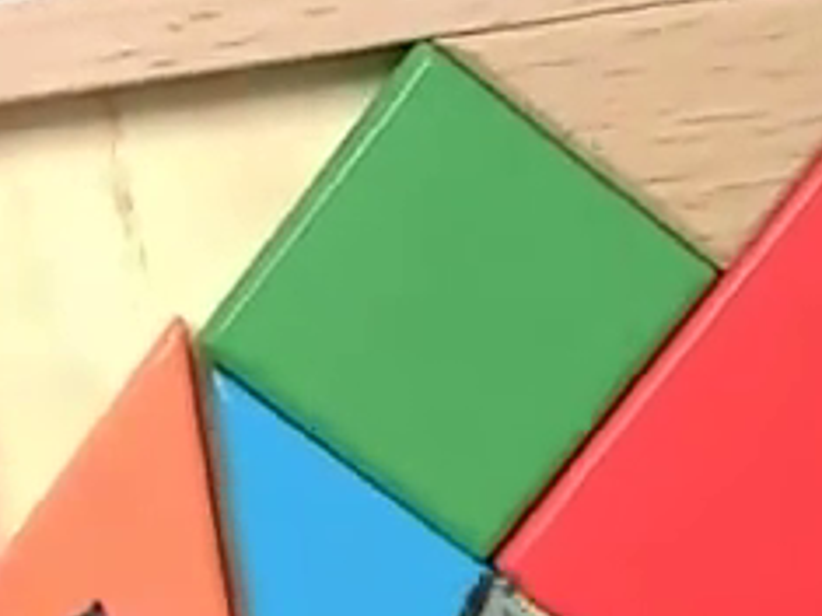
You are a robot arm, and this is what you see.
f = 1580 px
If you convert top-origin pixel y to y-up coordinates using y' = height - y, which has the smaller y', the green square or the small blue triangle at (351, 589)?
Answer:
the small blue triangle
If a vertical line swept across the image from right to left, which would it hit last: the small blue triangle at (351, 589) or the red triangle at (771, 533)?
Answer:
the small blue triangle
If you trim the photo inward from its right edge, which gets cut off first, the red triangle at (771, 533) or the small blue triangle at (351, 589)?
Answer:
the red triangle
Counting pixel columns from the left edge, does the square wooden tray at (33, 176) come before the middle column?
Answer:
yes
